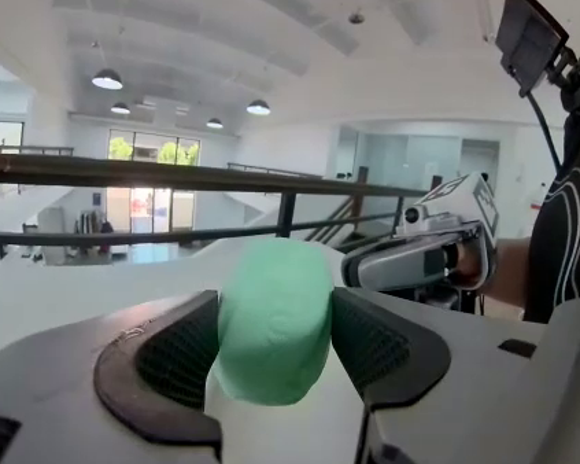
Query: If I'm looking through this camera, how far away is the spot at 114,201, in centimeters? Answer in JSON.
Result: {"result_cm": 523.9}
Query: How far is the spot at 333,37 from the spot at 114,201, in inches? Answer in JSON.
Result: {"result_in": 291.4}
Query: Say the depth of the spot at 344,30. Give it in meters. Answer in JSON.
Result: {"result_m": 2.477}
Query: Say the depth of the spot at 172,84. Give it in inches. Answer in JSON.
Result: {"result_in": 162.7}
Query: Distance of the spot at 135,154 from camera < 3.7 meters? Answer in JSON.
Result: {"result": false}
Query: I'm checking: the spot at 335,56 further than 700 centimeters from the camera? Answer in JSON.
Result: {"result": false}
